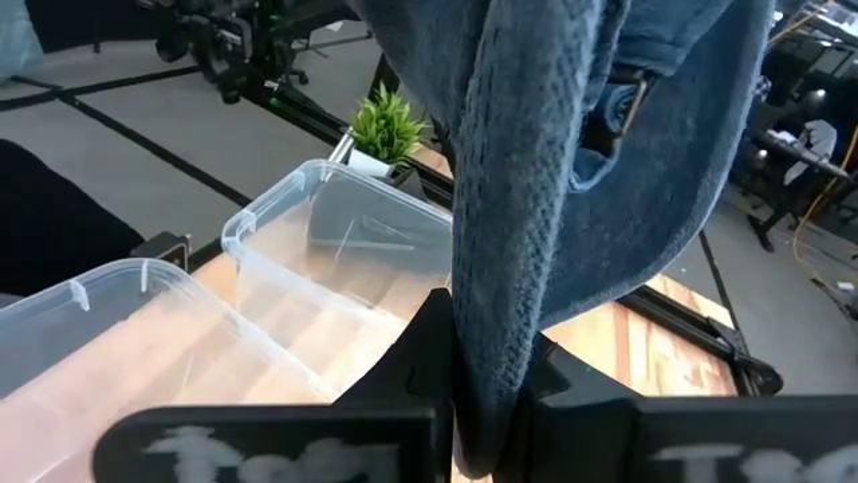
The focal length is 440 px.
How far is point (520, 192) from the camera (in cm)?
6.4
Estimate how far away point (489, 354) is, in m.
0.074
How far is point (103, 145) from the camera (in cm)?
203.3
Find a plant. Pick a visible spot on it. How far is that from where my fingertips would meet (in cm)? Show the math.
Where the fingertips would meet: pixel (468, 314), depth ≈ 10.9 cm
Plant: pixel (385, 132), depth ≈ 66.1 cm
Forward = object depth − fingertip depth = 66.1 − 10.9 = 55.2 cm
Right of the fingertips ≈ -7.3 cm
Down from the fingertips ≈ -18.2 cm
Total distance = √(forward² + right² + down²) = √(55.2² + (-7.3)² + (-18.2)²) = 58.6 cm
